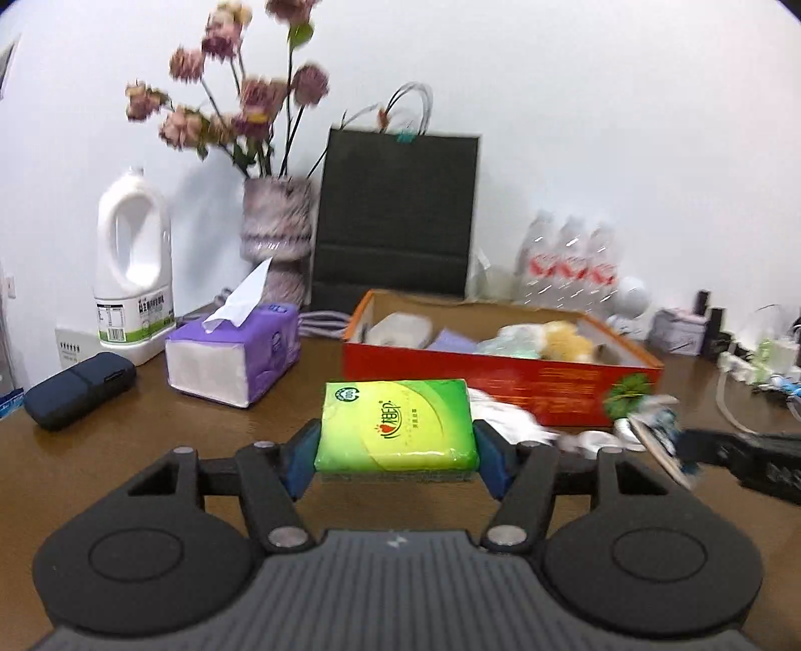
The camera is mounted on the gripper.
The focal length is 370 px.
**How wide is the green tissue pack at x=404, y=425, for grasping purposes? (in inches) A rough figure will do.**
2in or so.

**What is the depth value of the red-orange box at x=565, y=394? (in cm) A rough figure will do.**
33cm.

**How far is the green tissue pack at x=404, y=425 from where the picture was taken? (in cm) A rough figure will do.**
I'd estimate 14cm.

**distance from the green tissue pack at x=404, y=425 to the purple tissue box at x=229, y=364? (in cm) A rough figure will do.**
23cm or so.

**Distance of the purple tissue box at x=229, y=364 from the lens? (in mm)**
It's 313mm away.

